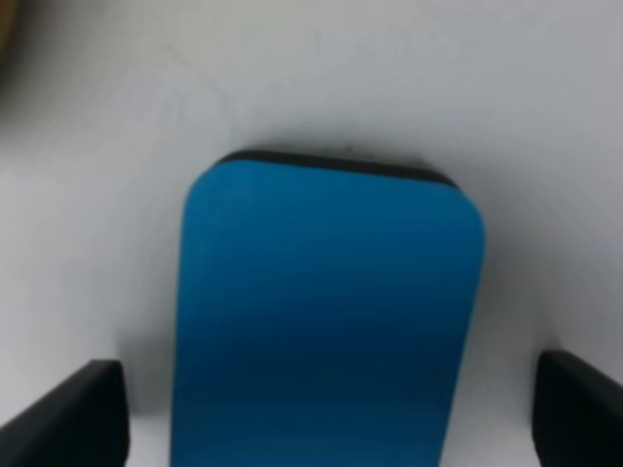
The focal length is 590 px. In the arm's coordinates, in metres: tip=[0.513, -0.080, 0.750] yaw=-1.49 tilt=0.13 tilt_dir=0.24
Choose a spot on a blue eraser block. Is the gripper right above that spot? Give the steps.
Blue eraser block: at (321, 311)
Spot straight below the gripper: (326, 382)
Error right in the picture ≈ -0.001 m
Error up in the picture ≈ 0.016 m
Picture right, in the arm's axes = (cos(yaw), sin(yaw)) = (cos(-1.49), sin(-1.49)) = (0.081, -0.997)
Picture up, in the arm's axes = (-sin(yaw), cos(yaw)) = (0.997, 0.081)
Move = error right × picture right + error up × picture up = -0.001 × (0.081, -0.997) + 0.016 × (0.997, 0.081) = (0.016, 0.002) m
Goal = tip + move = (0.513, -0.080) + (0.016, 0.002) = (0.529, -0.078) m
Length of the move = √(0.016² + 0.002²) = 0.016 m
Lined up (within 0.02 m)? 0.016 < 0.02, so yes
